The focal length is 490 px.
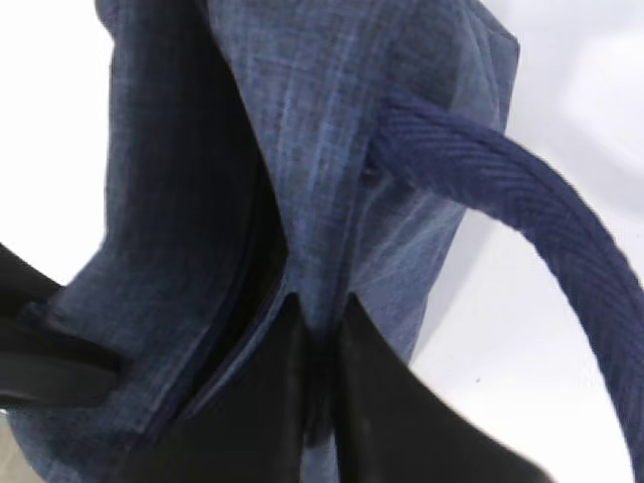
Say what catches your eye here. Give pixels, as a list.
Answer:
- handle (503, 192)
- lunch bag (332, 121)

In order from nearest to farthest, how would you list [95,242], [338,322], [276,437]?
[276,437] → [338,322] → [95,242]

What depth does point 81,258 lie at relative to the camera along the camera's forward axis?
1.253 feet

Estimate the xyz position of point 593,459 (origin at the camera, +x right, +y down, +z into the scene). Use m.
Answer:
(0.137, 0.121, 0.254)

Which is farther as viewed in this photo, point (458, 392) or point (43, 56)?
point (43, 56)

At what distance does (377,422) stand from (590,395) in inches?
9.14

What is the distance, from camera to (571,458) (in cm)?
25.7

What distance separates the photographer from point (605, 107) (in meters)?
0.255

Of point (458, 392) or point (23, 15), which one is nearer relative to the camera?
point (458, 392)

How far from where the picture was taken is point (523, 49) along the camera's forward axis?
272 millimetres

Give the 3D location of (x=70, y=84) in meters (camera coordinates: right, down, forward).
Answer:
(-0.198, -0.109, 0.390)

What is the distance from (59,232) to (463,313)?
30.9cm

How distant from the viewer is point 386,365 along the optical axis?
8.6 cm

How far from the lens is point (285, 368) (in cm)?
8.7

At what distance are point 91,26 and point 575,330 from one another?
1.289 ft

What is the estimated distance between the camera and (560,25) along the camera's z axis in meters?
0.266

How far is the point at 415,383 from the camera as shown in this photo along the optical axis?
0.081 metres

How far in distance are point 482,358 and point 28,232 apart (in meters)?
0.356
